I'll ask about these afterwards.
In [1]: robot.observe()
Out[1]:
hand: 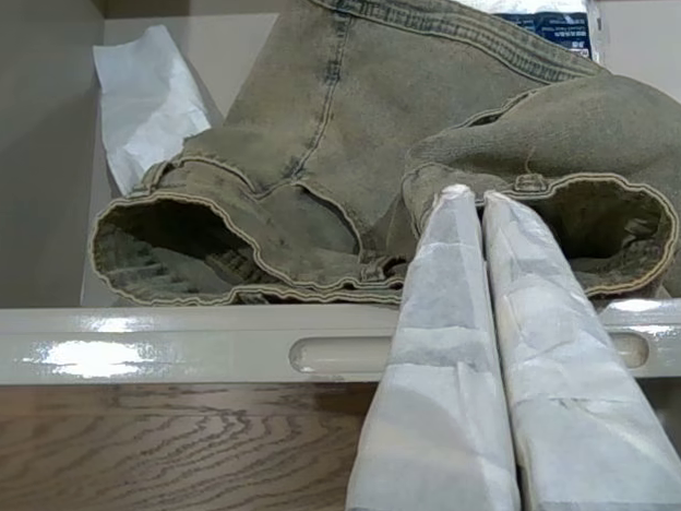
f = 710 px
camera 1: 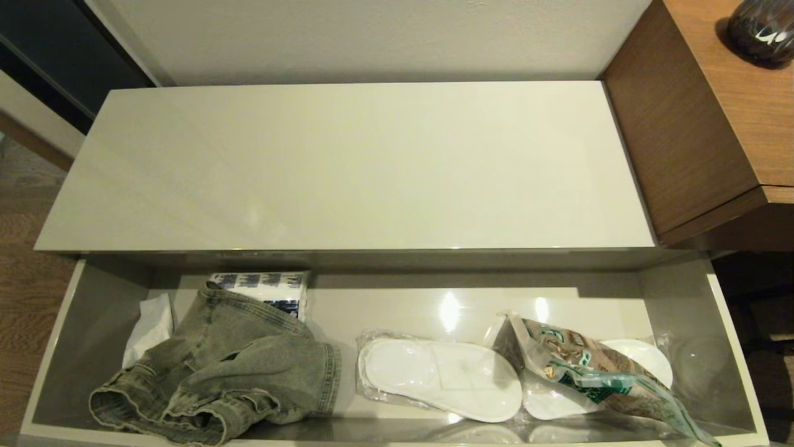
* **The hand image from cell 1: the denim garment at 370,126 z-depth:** 444 mm
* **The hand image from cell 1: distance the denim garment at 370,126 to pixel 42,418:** 649 mm
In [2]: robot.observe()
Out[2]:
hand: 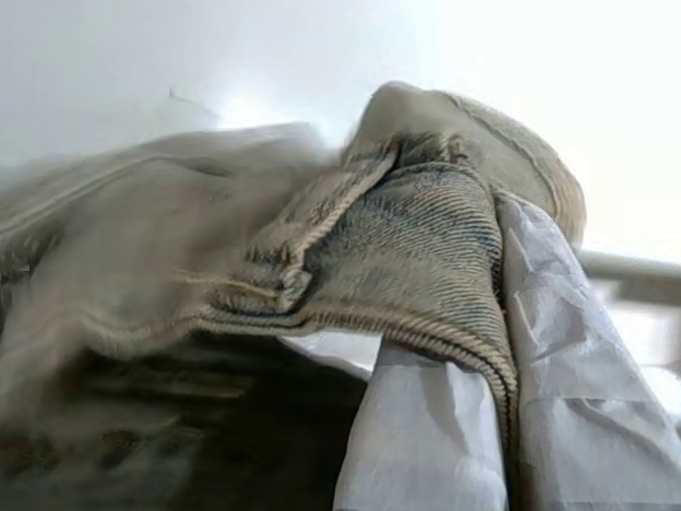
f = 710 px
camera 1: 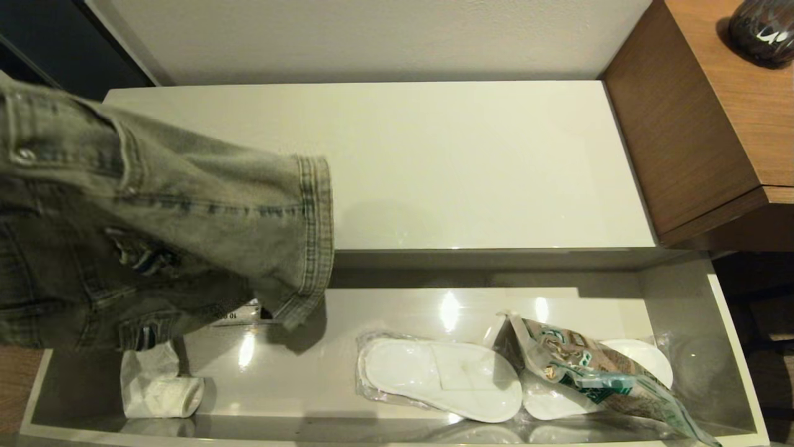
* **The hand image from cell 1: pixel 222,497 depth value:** 851 mm
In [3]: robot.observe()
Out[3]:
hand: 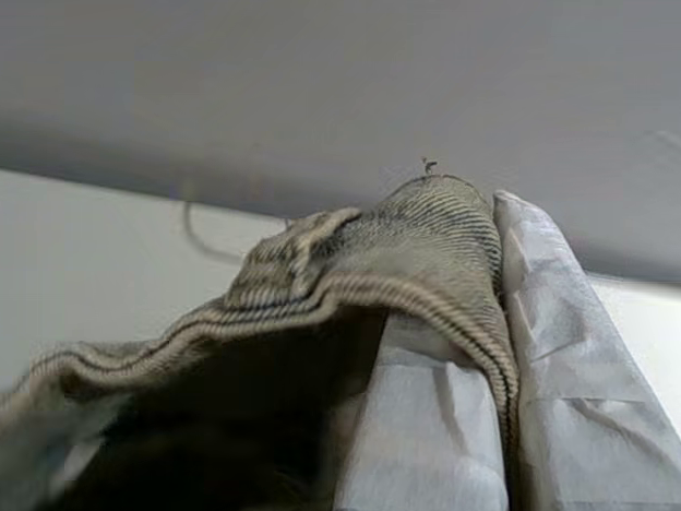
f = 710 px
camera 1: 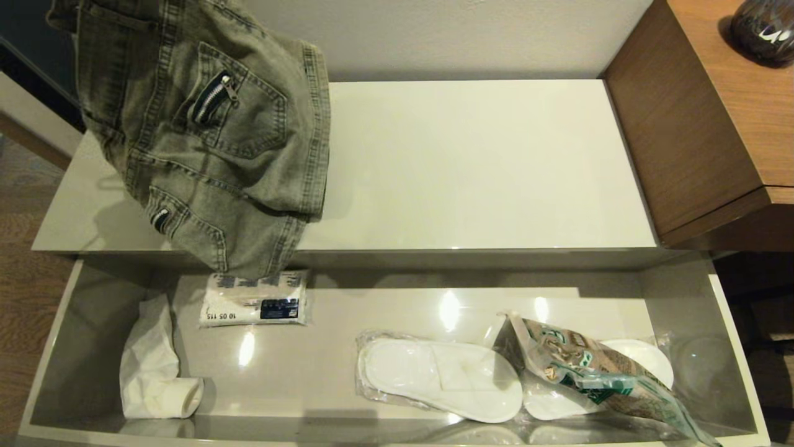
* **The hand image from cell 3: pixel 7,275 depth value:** 412 mm
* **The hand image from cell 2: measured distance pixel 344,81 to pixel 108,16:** 149 mm
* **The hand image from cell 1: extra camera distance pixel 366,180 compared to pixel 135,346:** 126 mm
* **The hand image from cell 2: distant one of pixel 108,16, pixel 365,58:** pixel 365,58
